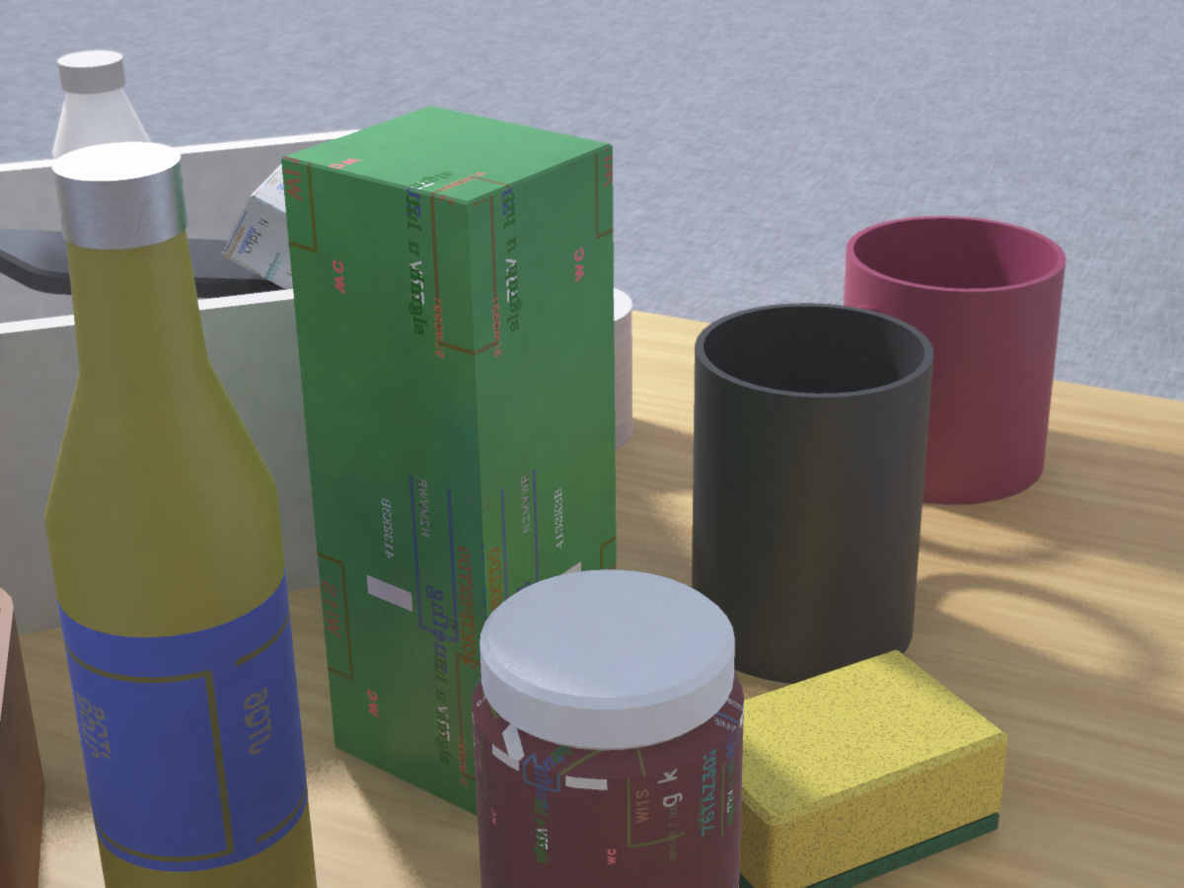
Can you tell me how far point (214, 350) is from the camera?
66.1 cm

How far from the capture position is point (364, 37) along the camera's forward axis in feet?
14.43

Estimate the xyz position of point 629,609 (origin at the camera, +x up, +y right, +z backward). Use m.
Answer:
(-0.042, 0.009, -0.466)

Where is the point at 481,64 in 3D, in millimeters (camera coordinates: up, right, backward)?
(857, -251, -4155)

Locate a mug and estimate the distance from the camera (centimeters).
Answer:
(810, 482), 61.3 centimeters

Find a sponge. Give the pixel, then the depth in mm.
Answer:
[862, 776], 540 mm

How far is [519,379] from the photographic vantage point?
527mm

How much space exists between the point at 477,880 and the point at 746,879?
3.20 inches

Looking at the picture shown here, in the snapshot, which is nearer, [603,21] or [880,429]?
[880,429]

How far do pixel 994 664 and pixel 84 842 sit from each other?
31.7cm

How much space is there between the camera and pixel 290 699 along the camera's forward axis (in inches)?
19.89

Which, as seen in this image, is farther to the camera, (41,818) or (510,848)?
(41,818)

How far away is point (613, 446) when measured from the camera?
0.58m

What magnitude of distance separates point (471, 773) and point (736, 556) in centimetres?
12.5

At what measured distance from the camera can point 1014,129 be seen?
3.65 metres

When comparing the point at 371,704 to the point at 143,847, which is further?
the point at 371,704

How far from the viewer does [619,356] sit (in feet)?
2.62

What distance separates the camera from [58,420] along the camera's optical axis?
65.5cm

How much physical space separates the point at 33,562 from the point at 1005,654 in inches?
14.03
